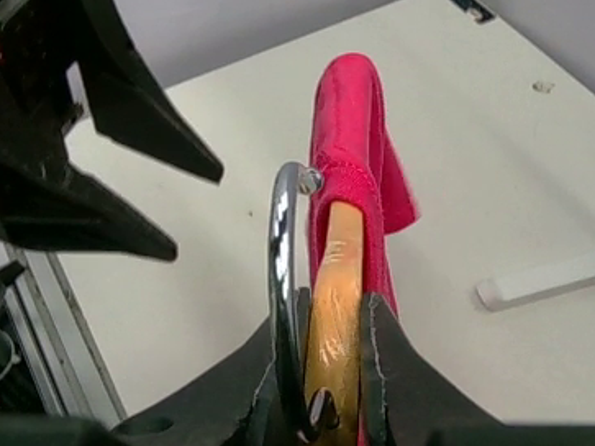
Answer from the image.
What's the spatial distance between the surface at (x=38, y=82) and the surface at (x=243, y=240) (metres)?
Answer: Around 0.436 metres.
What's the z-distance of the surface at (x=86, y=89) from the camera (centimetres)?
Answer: Around 34.5 centimetres.
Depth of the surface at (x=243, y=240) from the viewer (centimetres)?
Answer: Around 73.3 centimetres.
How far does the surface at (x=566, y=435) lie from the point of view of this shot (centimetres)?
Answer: Around 3.2 centimetres.
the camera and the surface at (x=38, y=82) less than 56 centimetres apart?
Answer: Yes.
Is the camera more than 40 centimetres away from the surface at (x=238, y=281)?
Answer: Yes.
